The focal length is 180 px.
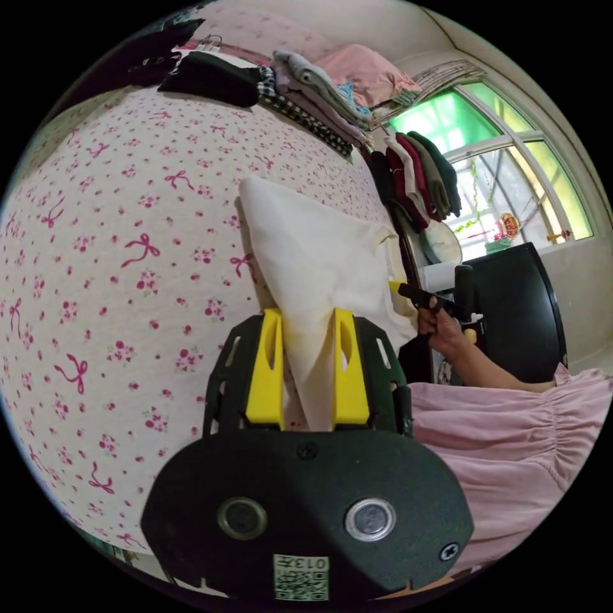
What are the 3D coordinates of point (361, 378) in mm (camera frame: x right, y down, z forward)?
(24, 30, 77)

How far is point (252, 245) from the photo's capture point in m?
0.162

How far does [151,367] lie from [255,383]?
0.322ft

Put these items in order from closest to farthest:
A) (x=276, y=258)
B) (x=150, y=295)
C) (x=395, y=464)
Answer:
(x=395, y=464) → (x=150, y=295) → (x=276, y=258)

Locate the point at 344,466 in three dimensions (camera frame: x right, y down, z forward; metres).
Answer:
(0.011, 0.046, 0.041)

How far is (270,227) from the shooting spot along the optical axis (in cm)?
15.7

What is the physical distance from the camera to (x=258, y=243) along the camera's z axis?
0.522 ft

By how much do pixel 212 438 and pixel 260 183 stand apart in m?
0.212

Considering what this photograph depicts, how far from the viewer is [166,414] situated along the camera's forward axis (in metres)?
0.098

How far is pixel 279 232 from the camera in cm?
15.9

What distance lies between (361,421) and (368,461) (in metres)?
0.020

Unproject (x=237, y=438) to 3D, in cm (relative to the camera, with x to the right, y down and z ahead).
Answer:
(-2.4, 4.1, 4.8)

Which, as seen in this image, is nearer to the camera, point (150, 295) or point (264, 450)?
point (264, 450)

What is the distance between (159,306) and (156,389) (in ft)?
0.208

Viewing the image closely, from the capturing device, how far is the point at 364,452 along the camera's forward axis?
4.4cm

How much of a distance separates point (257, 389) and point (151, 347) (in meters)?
0.101

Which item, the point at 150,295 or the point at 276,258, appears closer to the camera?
the point at 150,295

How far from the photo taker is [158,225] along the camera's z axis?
11.4cm

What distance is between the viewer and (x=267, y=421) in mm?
61

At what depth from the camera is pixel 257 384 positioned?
0.241ft

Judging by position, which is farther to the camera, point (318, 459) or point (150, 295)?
point (150, 295)

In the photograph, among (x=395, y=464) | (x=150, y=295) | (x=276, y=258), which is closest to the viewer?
(x=395, y=464)
